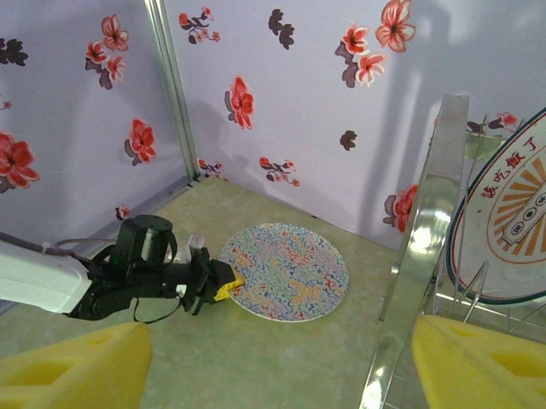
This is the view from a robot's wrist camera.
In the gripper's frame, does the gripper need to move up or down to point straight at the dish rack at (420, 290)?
down
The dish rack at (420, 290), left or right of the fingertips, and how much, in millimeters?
right 90 mm
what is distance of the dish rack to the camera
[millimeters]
approx. 210 mm
